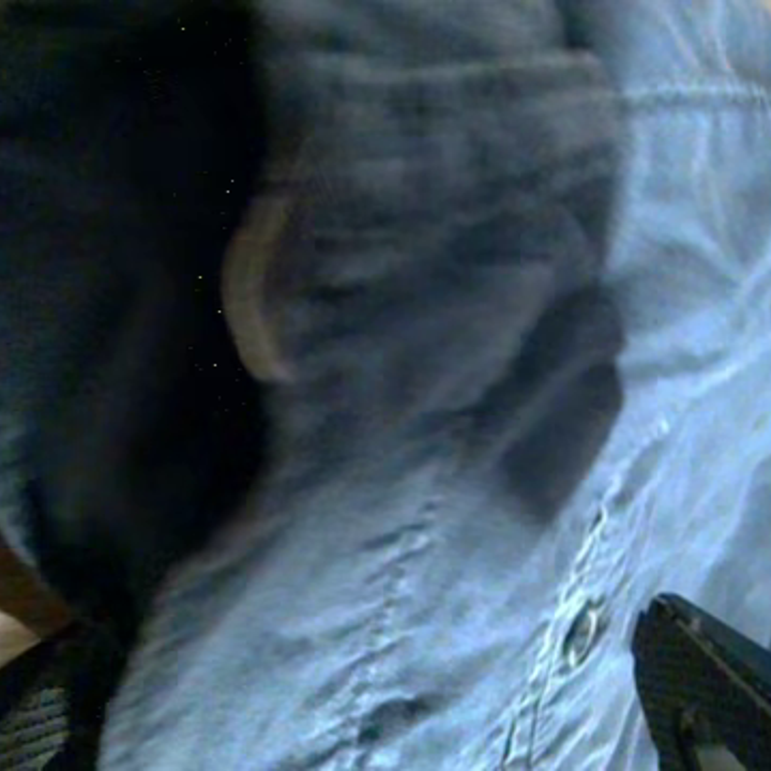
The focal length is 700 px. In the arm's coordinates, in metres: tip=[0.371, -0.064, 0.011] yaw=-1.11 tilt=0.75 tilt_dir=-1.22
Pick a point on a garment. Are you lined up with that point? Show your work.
Garment: at (613, 243)
Where the gripper would land, going straight down: (333, 590)
Offset right in the image ≈ 0.072 m
Offset up in the image ≈ 0.036 m
Image right, in the arm's axes = (cos(yaw), sin(yaw)) = (cos(-1.11), sin(-1.11)) = (0.445, -0.896)
Image up, in the arm's axes = (-sin(yaw), cos(yaw)) = (0.896, 0.445)
Move = offset right × image right + offset up × image up = 0.072 × (0.445, -0.896) + 0.036 × (0.896, 0.445) = (0.064, -0.048) m
Target = tip + move = (0.371, -0.064) + (0.064, -0.048) = (0.435, -0.112) m
Length of the move = √(0.064² + (-0.048)²) = 0.080 m
Lined up (within 0.02 m)? 0.080 ≥ 0.02, so no
